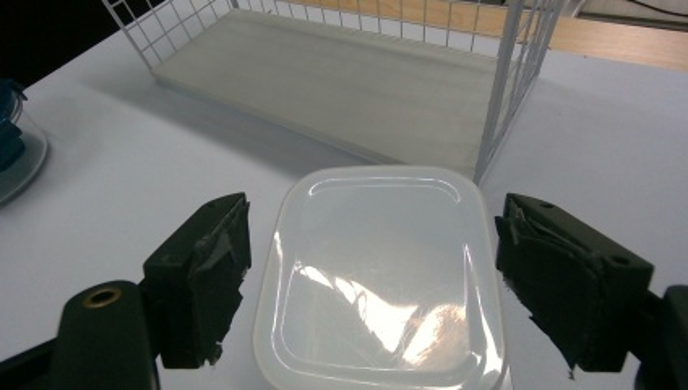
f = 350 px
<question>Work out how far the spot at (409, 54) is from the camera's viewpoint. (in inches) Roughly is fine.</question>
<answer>around 14 in</answer>
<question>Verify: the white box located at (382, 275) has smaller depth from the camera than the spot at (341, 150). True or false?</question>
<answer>true</answer>
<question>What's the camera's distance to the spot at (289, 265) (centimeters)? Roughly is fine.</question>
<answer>around 18 cm</answer>
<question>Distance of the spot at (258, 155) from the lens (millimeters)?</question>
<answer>around 328 mm</answer>
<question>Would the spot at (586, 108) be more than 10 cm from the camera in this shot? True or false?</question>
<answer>true</answer>
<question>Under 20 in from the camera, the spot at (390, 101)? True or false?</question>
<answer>true</answer>
